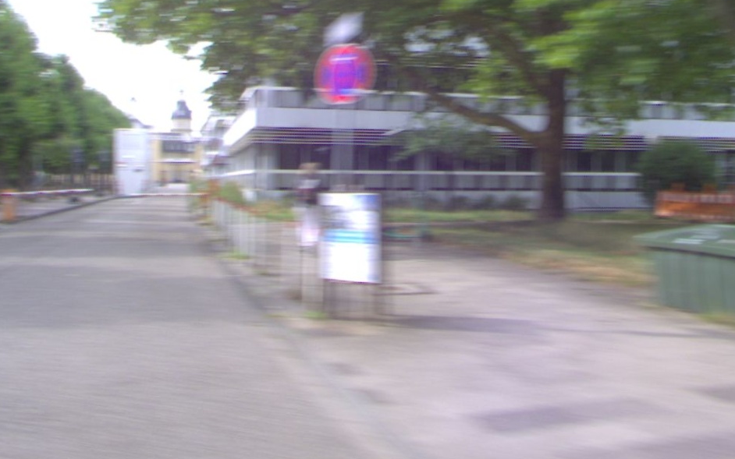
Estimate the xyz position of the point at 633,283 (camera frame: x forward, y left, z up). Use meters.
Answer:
(10.02, -3.50, -0.68)

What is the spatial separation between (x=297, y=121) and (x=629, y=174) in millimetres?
17358

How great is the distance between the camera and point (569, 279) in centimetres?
1102

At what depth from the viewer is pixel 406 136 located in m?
35.0

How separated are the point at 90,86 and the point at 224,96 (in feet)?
176

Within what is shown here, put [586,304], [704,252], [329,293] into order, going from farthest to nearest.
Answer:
1. [329,293]
2. [586,304]
3. [704,252]

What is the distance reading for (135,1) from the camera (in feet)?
51.4

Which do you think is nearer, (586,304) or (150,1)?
(586,304)

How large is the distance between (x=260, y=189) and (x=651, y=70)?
2790 centimetres

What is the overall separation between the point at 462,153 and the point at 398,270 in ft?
69.5

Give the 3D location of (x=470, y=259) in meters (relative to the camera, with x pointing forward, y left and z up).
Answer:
(13.77, -1.85, -0.52)

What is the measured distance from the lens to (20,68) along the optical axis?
3372cm

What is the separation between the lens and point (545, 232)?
17.6 m

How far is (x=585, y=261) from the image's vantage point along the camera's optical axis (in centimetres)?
1209

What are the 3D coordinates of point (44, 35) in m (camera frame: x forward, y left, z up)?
(46.48, 19.58, 11.36)

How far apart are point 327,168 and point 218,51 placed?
55.7 feet

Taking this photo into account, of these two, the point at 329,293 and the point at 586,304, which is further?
the point at 329,293

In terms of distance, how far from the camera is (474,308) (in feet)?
28.1

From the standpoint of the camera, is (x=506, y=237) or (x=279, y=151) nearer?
(x=506, y=237)

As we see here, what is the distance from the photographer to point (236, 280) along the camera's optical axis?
11111 mm

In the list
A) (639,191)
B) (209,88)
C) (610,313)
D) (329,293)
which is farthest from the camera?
(639,191)

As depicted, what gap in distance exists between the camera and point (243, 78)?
23100 mm

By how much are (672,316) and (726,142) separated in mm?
36564
